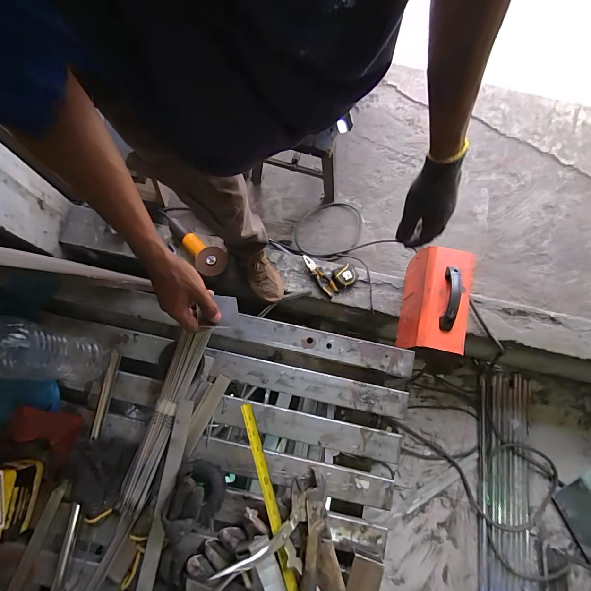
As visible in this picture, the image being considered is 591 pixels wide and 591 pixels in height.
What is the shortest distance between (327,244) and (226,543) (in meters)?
1.05

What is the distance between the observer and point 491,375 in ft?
4.66

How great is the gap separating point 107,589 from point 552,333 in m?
1.41

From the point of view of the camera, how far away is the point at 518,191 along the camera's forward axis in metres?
1.42

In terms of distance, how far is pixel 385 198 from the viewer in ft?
4.47

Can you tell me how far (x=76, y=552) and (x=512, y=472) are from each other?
5.134 feet

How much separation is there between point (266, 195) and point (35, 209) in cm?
79.9

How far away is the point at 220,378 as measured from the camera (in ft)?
1.88

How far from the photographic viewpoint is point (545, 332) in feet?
3.77

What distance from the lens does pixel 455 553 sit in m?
1.23

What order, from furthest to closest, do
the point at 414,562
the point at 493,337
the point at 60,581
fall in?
1. the point at 414,562
2. the point at 493,337
3. the point at 60,581

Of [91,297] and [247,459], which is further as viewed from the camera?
[91,297]

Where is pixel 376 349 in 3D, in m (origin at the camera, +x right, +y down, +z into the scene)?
(0.151, 0.105, 0.605)

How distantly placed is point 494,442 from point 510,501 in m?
0.24

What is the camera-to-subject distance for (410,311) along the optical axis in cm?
103.1

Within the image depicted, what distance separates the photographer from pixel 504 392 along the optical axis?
1400 mm

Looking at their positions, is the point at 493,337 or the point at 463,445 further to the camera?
the point at 463,445

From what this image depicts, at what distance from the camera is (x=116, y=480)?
51.1 centimetres

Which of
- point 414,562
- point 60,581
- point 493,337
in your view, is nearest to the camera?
point 60,581

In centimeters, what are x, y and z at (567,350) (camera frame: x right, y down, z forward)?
(90.7, 19.1, 108.4)

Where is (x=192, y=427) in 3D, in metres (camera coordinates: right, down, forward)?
(-0.178, 0.230, 0.540)

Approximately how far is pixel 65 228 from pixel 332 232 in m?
0.99

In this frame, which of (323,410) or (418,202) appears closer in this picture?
(418,202)
